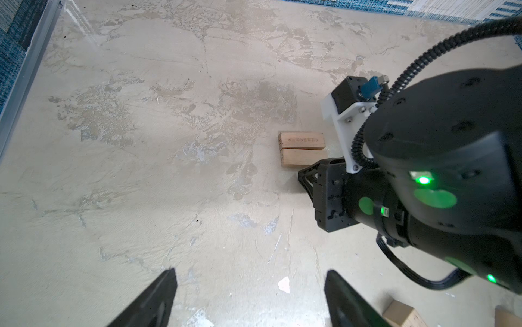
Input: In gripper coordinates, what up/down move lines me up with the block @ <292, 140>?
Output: down 2.2 cm
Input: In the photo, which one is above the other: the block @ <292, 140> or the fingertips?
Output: the block @ <292, 140>
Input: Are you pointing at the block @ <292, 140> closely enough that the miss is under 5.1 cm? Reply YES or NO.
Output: NO
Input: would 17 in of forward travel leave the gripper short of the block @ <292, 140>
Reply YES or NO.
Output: NO
